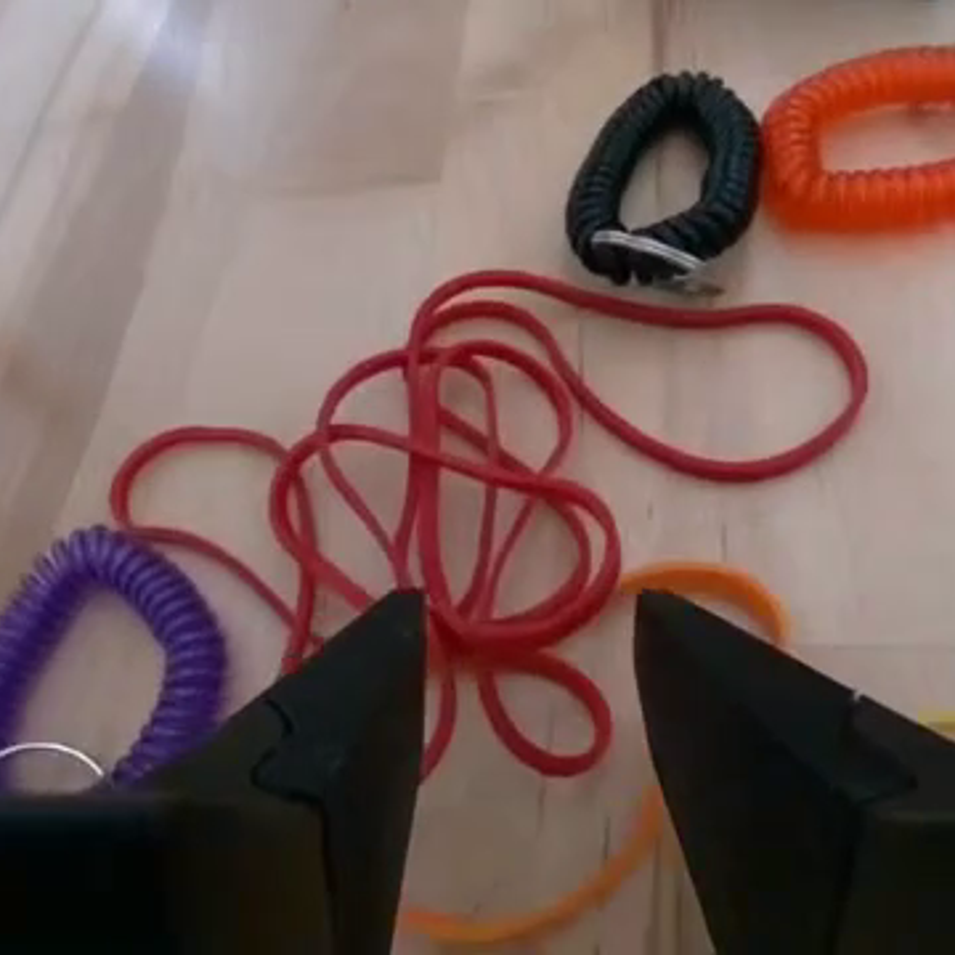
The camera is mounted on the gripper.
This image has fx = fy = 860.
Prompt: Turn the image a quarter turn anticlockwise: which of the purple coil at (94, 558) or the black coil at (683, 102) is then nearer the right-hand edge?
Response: the purple coil

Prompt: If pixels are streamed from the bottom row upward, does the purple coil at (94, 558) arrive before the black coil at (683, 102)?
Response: yes

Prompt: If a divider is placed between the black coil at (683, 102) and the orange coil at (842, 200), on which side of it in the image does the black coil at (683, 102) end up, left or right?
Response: left

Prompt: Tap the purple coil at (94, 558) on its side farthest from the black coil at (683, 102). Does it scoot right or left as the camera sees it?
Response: right

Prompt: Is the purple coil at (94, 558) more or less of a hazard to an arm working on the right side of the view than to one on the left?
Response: less

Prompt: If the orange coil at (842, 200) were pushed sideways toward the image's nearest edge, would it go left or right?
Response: right

